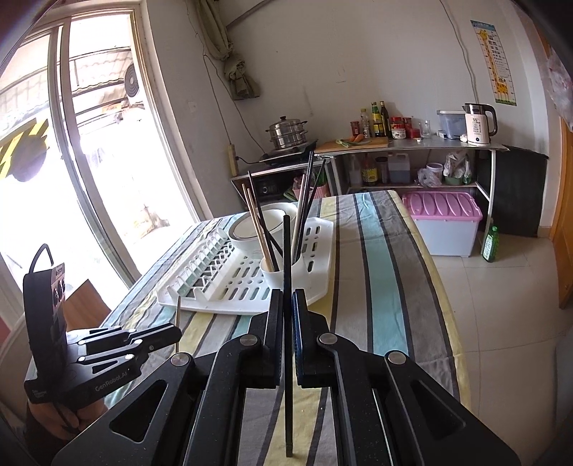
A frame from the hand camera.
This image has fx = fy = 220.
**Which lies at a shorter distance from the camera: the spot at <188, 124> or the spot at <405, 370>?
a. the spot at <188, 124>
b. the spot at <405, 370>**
b.

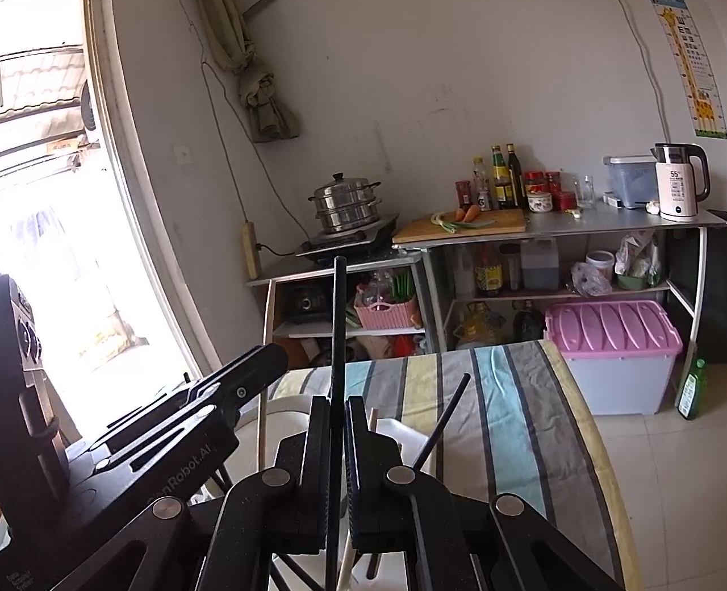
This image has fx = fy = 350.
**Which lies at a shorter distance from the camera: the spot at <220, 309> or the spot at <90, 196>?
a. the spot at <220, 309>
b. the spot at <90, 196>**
a.

